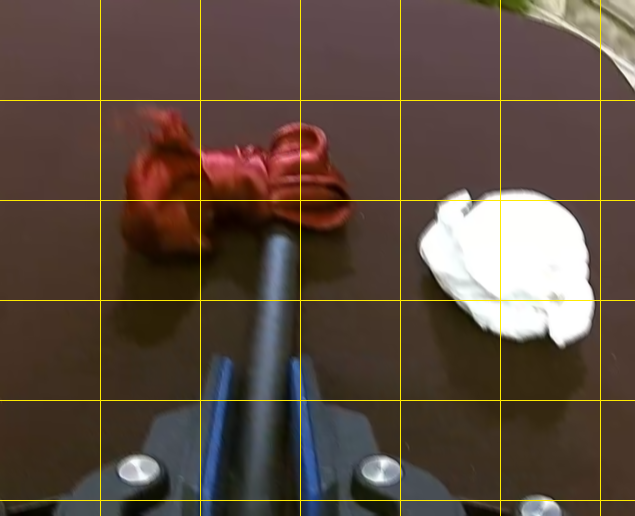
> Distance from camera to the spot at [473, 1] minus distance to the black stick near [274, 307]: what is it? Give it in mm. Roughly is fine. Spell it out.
One thousand one hundred sixty-one millimetres.
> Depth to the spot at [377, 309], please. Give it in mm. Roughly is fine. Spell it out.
One hundred forty-six millimetres.
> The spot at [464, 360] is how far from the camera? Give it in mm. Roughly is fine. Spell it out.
One hundred thirty-nine millimetres.
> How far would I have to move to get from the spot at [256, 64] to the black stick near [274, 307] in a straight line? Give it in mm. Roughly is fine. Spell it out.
One hundred thirty-two millimetres.
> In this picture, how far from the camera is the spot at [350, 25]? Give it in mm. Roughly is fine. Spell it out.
Two hundred fifty-three millimetres.
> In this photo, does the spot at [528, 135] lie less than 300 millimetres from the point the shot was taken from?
Yes.
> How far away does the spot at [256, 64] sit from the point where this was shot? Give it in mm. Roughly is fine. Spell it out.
Two hundred nineteen millimetres.
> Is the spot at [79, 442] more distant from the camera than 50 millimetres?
Yes.
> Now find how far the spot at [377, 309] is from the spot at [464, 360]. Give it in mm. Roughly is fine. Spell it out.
Twenty-nine millimetres.
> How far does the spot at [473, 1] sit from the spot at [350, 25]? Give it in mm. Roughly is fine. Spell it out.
One thousand two hundred eighty millimetres.
